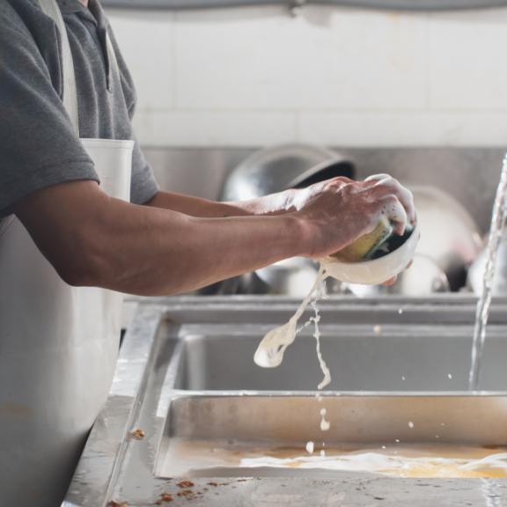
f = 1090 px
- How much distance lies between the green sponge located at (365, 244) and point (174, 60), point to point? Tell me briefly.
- Close to 4.1 feet.
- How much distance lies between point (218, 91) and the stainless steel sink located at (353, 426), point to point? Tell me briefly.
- Close to 3.7 feet.
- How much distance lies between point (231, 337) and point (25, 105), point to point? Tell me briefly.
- Close to 2.1 feet.
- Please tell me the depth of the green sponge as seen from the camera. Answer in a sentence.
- That's 3.7 feet.
